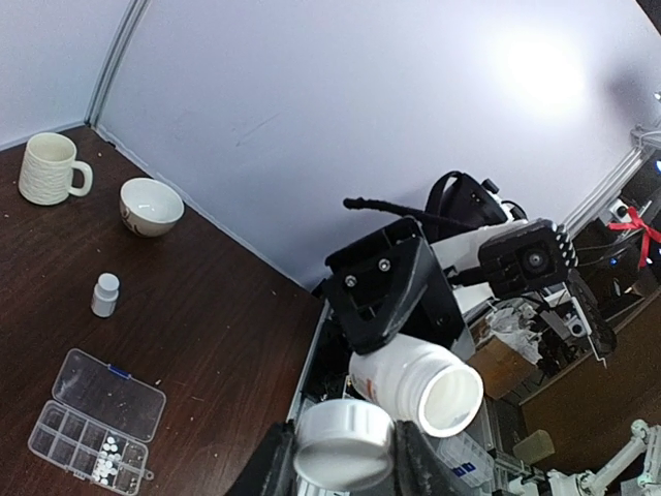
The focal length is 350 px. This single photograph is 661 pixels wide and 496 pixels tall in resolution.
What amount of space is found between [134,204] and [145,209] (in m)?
0.023

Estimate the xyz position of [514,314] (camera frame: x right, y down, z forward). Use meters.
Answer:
(0.424, 0.136, 0.763)

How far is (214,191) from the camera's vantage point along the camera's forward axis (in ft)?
2.391

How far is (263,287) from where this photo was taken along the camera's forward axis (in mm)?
652

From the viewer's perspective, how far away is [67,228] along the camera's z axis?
0.438 m

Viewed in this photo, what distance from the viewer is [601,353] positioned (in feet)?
1.615

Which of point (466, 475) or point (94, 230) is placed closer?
point (94, 230)

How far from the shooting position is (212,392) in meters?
0.431

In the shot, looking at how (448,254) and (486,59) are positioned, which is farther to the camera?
(486,59)

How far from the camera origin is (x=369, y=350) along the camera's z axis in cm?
13.4

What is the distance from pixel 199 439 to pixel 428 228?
363mm

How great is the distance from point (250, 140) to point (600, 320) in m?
0.851

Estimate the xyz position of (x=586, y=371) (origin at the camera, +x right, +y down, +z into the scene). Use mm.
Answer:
(2112, 968, 2364)

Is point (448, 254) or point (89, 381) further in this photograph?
point (89, 381)

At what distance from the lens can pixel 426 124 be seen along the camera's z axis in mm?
606

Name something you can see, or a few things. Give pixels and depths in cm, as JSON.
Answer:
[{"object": "white cap", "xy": [344, 439], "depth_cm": 7.8}, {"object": "bowl", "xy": [152, 205], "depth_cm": 55.6}]

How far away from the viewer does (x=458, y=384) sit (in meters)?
0.105

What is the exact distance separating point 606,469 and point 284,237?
1.007 m
